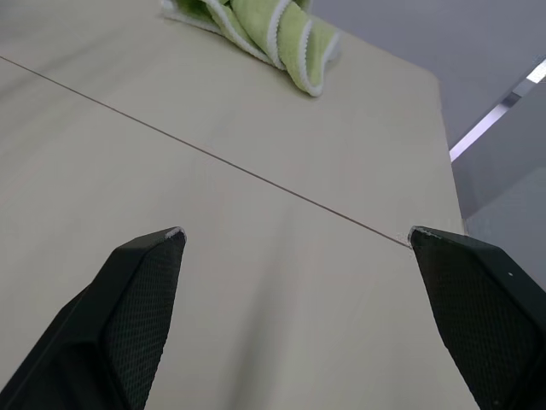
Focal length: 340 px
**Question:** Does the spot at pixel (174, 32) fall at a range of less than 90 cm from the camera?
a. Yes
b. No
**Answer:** a

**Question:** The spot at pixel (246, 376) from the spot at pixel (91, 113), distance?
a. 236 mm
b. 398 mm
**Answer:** a

